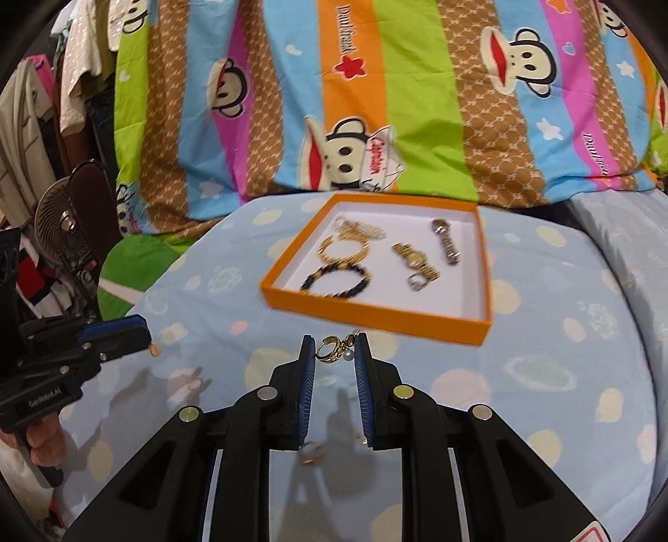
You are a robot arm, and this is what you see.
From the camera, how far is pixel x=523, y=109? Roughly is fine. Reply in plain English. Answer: 333 millimeters from the camera.
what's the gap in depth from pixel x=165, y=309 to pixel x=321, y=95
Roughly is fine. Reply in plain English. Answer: Approximately 144 millimeters.
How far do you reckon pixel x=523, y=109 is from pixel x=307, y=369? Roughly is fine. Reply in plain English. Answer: It's about 600 millimeters.
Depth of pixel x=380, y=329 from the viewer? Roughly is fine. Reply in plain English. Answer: 217 millimeters, roughly.
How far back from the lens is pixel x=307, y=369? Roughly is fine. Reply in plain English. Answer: Around 94 millimeters.
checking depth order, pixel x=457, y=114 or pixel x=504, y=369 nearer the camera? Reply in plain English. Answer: Pretty sure it's pixel x=504, y=369.
